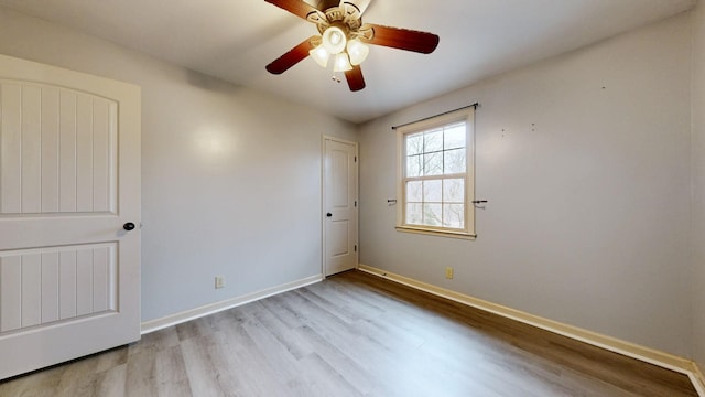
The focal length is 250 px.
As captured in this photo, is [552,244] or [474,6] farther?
[552,244]

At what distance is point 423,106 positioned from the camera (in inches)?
122

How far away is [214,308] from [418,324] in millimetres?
2015

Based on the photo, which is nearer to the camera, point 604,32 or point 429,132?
point 604,32

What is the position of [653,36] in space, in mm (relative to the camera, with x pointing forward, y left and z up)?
(1728, -2118, 1135)

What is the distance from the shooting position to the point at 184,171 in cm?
233

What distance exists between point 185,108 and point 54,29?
2.90ft

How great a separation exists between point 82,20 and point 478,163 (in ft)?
11.5

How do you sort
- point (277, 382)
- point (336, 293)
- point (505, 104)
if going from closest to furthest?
point (277, 382) → point (505, 104) → point (336, 293)

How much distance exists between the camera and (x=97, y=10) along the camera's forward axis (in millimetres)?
1665

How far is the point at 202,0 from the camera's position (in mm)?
1574

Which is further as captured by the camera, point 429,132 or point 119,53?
point 429,132

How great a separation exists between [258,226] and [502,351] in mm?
2576

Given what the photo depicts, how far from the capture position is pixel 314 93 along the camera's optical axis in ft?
9.48

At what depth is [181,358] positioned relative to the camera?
1.75 metres

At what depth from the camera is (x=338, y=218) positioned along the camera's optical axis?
373cm

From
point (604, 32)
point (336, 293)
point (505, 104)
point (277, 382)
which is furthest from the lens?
point (336, 293)

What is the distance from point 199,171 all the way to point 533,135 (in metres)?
3.19

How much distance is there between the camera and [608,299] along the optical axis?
74.4 inches

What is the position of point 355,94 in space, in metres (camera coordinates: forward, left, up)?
(2.90, -0.03, 1.23)

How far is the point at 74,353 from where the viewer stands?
1.70m

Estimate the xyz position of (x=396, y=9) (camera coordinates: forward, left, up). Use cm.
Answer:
(163, -29, 125)

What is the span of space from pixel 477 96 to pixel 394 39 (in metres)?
1.58
